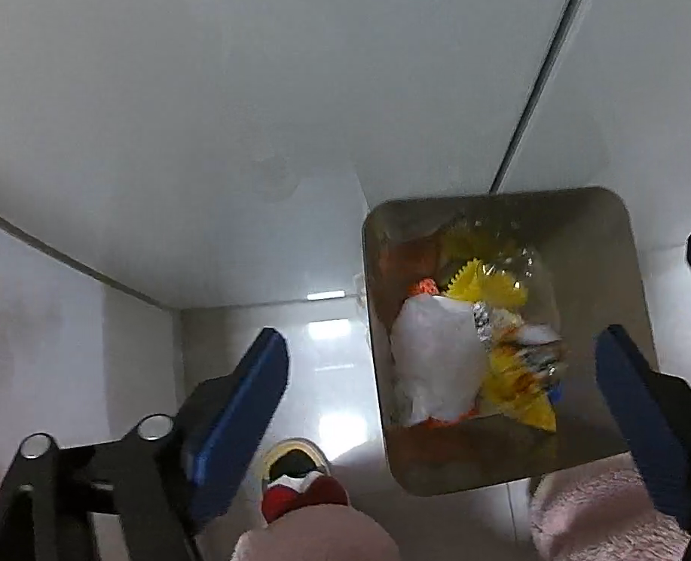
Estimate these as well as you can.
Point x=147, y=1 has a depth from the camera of 12.6cm.
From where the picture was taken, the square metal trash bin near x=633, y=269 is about 27.9cm away.
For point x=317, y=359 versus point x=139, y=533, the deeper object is point x=317, y=359.
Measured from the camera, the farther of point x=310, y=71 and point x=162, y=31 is point x=310, y=71.
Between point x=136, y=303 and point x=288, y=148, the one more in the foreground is point x=288, y=148.
